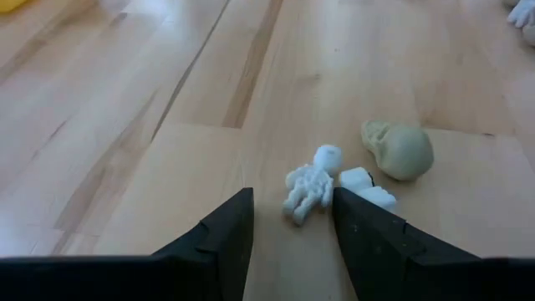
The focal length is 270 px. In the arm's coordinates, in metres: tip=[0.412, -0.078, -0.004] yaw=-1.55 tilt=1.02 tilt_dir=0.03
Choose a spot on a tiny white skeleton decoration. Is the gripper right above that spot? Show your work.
Tiny white skeleton decoration: at (309, 181)
Spot straight below the gripper: (294, 200)
Gap right in the image ≈ 0.006 m
Gap up in the image ≈ 0.006 m
Image right, in the arm's axes = (cos(yaw), sin(yaw)) = (cos(-1.55), sin(-1.55)) = (0.021, -1.000)
Image up, in the arm's axes = (-sin(yaw), cos(yaw)) = (1.000, 0.021)
Move = gap right * image right + gap up * image up = 0.006 * (0.021, -1.000) + 0.006 * (1.000, 0.021) = (0.006, -0.006) m
Target = tip + move = (0.412, -0.078) + (0.006, -0.006) = (0.418, -0.084) m
Length of the move = sqrt(0.006^2 + (-0.006)^2) = 0.008 m
Lined up (within 0.02 m)? 0.008 < 0.02, so yes
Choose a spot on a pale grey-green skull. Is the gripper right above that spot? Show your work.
Pale grey-green skull: at (398, 142)
Spot straight below the gripper: (294, 200)
Gap right in the image ≈ 0.041 m
Gap up in the image ≈ 0.017 m
Image right, in the arm's axes = (cos(yaw), sin(yaw)) = (cos(-1.55), sin(-1.55)) = (0.021, -1.000)
Image up, in the arm's axes = (-sin(yaw), cos(yaw)) = (1.000, 0.021)
Move = gap right * image right + gap up * image up = 0.041 * (0.021, -1.000) + 0.017 * (1.000, 0.021) = (0.018, -0.041) m
Target = tip + move = (0.412, -0.078) + (0.018, -0.041) = (0.430, -0.119) m
Length of the move = sqrt(0.018^2 + (-0.041)^2) = 0.045 m
Lined up (within 0.02 m)? 0.045 >= 0.02, so no
